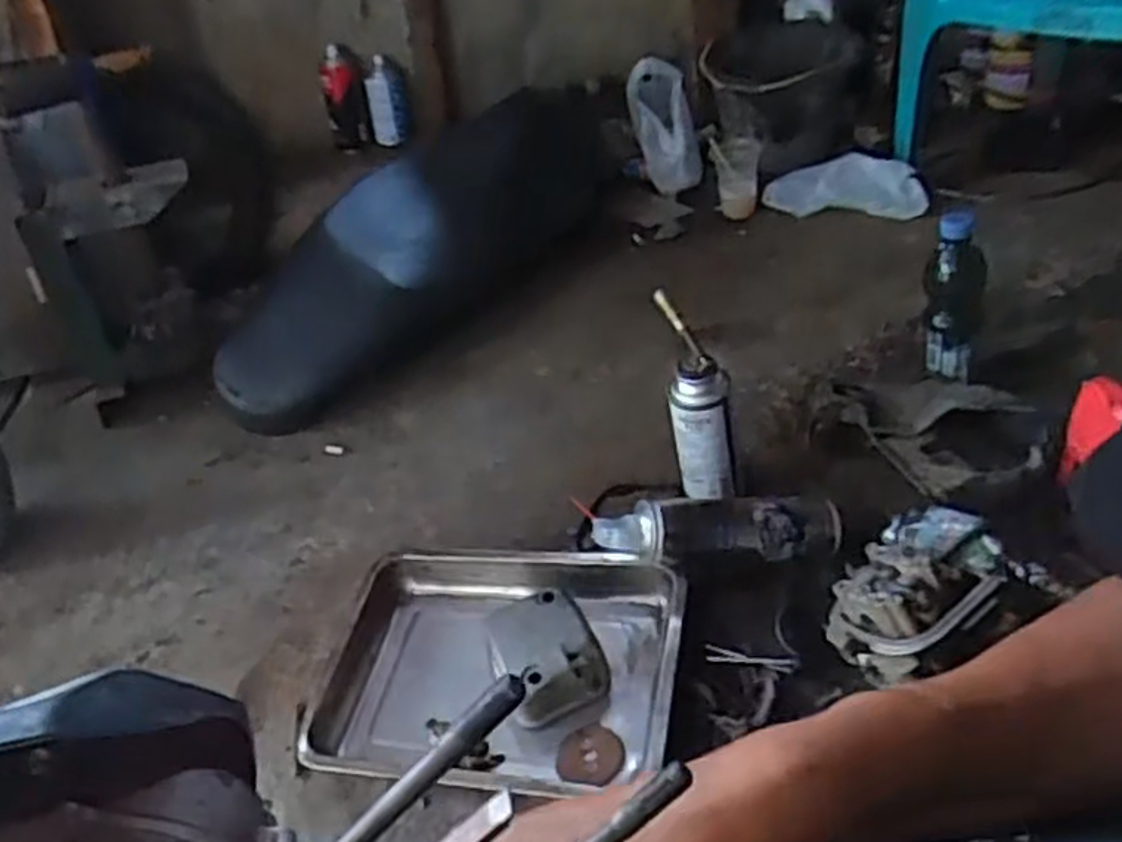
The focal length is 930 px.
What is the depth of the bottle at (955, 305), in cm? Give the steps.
Endpoints: (963, 207), (943, 378)
Real size ≈ 19.3 cm
Size in pixels = sqrt((963 - 943)^2 + (378 - 207)^2) = 172 px
Distance from the camera = focal length * real size / size in pixels = 930 * 19.3 / 172 = 104.4 cm
